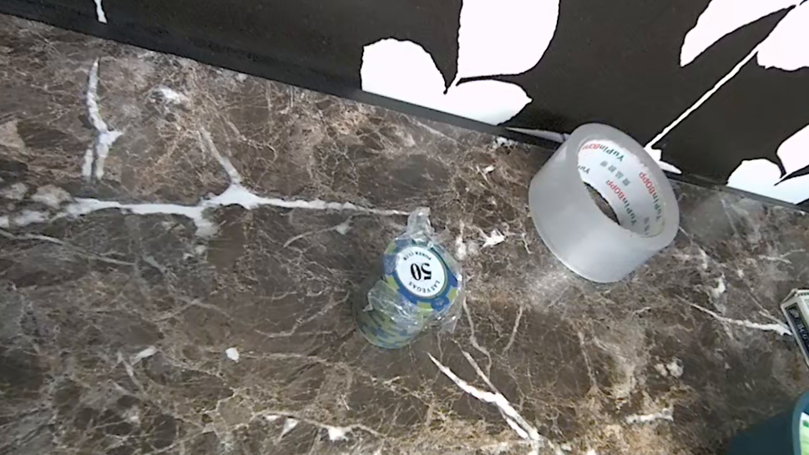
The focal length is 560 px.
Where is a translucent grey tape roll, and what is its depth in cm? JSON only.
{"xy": [600, 160], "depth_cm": 42.5}
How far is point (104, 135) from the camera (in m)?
0.286
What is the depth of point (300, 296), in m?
0.296
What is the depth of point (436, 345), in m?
0.321
